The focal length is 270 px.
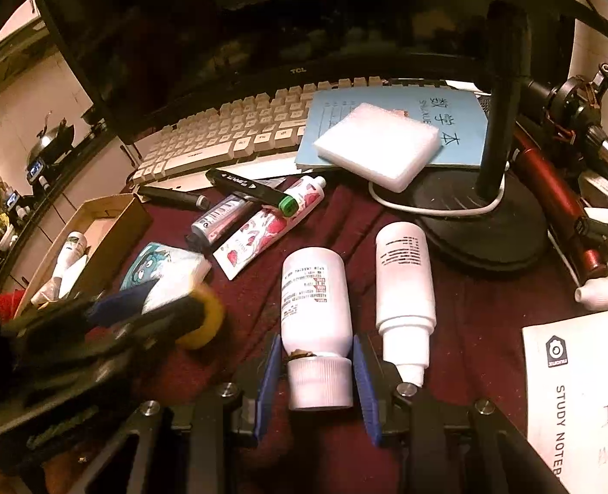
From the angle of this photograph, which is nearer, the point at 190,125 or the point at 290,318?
the point at 290,318

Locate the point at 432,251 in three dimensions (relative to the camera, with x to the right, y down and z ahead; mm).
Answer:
(80, 1, 153)

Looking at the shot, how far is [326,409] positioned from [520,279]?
0.441ft

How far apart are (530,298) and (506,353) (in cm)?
4.0

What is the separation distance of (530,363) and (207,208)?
11.20 inches

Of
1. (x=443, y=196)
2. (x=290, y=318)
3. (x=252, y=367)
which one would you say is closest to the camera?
(x=252, y=367)

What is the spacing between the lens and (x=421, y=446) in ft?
0.16

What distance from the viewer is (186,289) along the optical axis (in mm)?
141

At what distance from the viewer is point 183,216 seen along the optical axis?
25.7cm

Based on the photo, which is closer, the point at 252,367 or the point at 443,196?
the point at 252,367

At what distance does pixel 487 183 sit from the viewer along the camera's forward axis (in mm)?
137

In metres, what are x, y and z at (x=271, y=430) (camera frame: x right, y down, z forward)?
(-0.018, 0.092, 0.110)

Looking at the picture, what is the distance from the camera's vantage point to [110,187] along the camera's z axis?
0.93 meters

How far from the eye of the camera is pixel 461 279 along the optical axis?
0.14m

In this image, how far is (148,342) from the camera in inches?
3.86

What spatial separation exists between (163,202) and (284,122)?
0.17 meters

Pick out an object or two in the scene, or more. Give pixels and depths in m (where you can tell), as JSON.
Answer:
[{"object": "white pill bottle", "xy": [314, 301], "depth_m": 0.114}, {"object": "white study notebook", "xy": [596, 401]}]

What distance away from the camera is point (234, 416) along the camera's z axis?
67 mm
